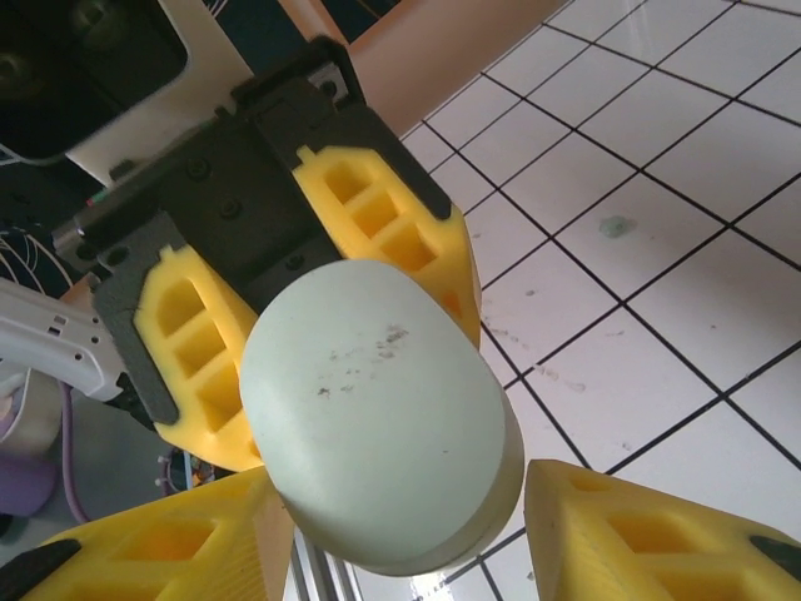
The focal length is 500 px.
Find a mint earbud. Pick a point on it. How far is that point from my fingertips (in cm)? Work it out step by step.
Where the fingertips would meet: at (411, 488), depth ≈ 9.3 cm
Mint earbud: at (613, 227), depth ≈ 43.5 cm
Forward = object depth - fingertip depth = 43.5 - 9.3 = 34.2 cm
Right of the fingertips ≈ 18.7 cm
Down from the fingertips ≈ -10.4 cm
Straight-line distance = √(forward² + right² + down²) = √(34.2² + 18.7² + (-10.4)²) = 40.3 cm
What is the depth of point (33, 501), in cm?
65.1
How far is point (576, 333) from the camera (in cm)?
40.1
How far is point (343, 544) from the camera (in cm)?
7.5
